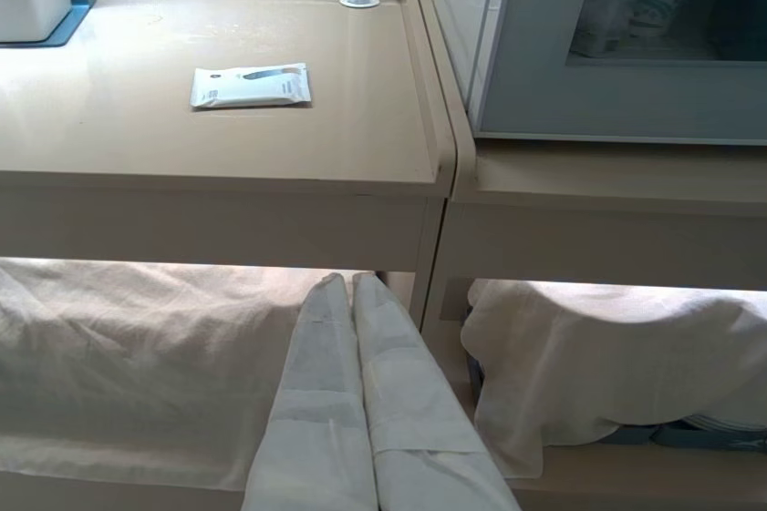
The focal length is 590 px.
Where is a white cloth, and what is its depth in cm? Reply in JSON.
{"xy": [80, 366], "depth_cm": 84.4}
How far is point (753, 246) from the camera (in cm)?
51.2
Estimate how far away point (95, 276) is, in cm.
85.8
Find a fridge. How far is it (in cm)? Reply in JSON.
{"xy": [664, 103], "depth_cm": 49.4}
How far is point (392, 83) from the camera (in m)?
0.634
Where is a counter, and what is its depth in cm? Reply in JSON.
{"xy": [80, 130], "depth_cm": 56.1}
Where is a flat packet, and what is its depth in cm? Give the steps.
Position in the image: (250, 85)
Opposite edges: (191, 89), (308, 83)
Span in pixels = √((308 − 191)² + (89 − 83)²) = 117 px
Real span ≈ 12.3 cm
Depth = focal length × real span ÷ span in pixels = 590 × 12.3 ÷ 117 = 62.0 cm
